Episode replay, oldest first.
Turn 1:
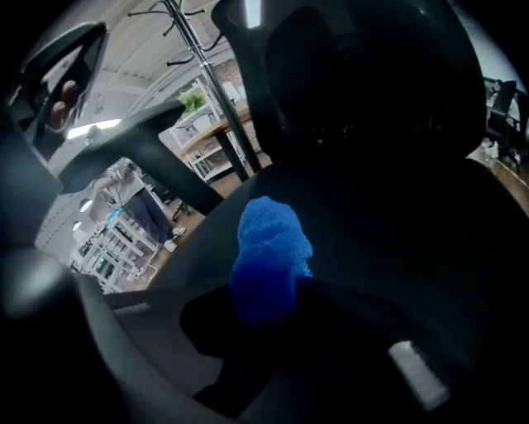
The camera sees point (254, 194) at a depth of 0.223 meters.
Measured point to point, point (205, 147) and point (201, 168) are 0.516 meters apart.
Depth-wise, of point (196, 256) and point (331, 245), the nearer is point (331, 245).
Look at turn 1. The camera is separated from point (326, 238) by 0.115 meters.
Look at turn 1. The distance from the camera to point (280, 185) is 0.216 meters.
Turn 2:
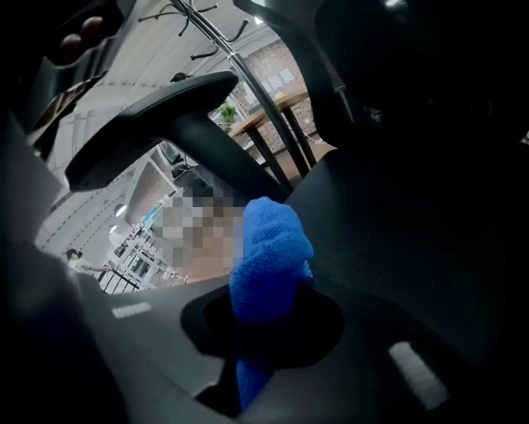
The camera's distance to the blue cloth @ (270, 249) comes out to 0.073 meters.
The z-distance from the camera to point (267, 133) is 2.260 meters.
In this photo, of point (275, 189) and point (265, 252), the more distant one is point (275, 189).
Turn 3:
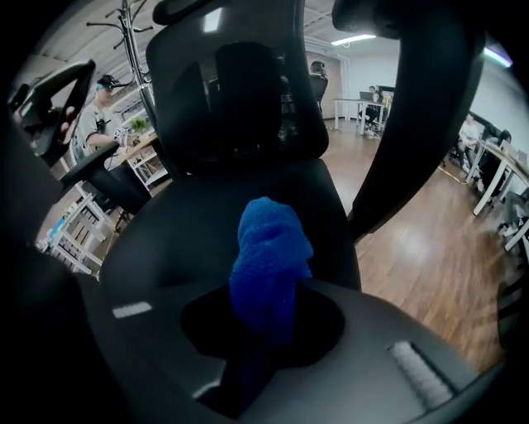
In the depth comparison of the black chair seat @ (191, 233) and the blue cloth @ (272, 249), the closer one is the blue cloth.
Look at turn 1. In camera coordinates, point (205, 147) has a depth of 2.461 meters.
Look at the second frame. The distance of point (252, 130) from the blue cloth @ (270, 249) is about 0.911 meters.
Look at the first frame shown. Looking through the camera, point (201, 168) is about 2.696 meters away.
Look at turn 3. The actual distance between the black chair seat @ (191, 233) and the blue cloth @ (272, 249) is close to 0.175 meters.
